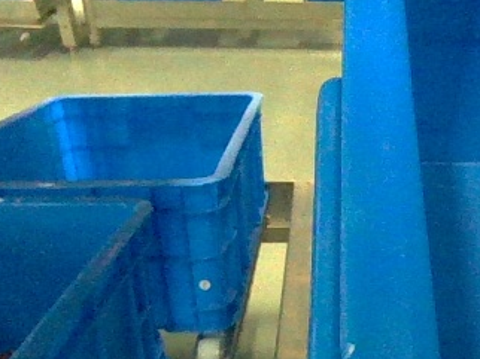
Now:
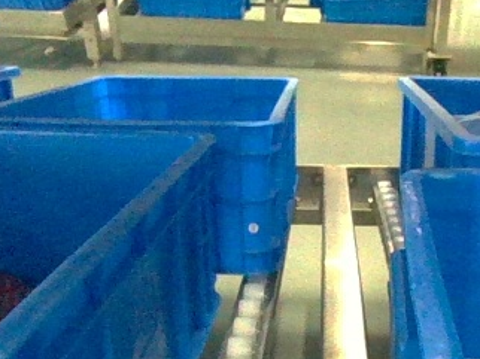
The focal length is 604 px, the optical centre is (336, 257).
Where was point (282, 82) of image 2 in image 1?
[246, 98]
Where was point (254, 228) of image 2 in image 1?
[205, 285]
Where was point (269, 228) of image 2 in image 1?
[222, 284]
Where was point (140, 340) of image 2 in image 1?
out of view
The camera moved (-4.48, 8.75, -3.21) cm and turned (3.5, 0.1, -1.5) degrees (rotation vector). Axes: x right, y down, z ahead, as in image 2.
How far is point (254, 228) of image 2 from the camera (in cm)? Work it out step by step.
In image 1: (205, 285)
Lens distortion: small
Without the rotation = (205, 285) rotated by (-3.5, -0.1, 1.5) degrees = (202, 319)
Shift in y = 319 - 228 = 91 px
Pixels from centre = 319 - 257 = 62 px
Depth = (focal length * move down - pixels from centre * move ahead) / shift = (604 * 8.75 - 62 * (-3.21)) / 91 = (5285 - (-199.02)) / 91 = 5484.02 / 91 = 60.3 cm
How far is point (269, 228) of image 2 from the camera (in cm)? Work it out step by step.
In image 1: (222, 284)
Lens distortion: small
Without the rotation = (222, 284) rotated by (-3.5, -0.1, 1.5) degrees = (219, 318)
Shift in y = 318 - 228 = 90 px
Pixels from centre = 318 - 257 = 61 px
Depth = (focal length * move down - pixels from centre * move ahead) / shift = (604 * 8.75 - 61 * (-3.21)) / 90 = (5285 - (-195.81)) / 90 = 5480.81 / 90 = 60.9 cm
